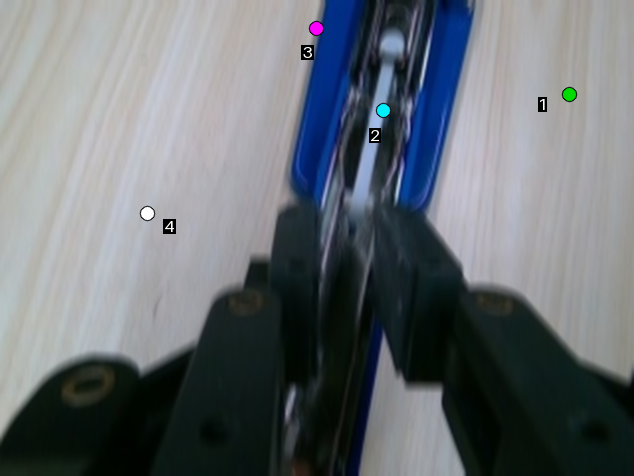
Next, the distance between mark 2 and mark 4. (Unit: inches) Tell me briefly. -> Best guess: 3.5 inches.
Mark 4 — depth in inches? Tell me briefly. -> Depth: 6.0 inches.
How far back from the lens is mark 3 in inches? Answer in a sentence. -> I'd say 6.8 inches.
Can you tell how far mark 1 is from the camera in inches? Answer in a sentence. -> It's roughly 6.5 inches from the lens.
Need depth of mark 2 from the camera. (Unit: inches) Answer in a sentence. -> I'd say 4.6 inches.
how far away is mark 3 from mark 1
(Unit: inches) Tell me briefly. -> Around 4.0 inches, point to point.
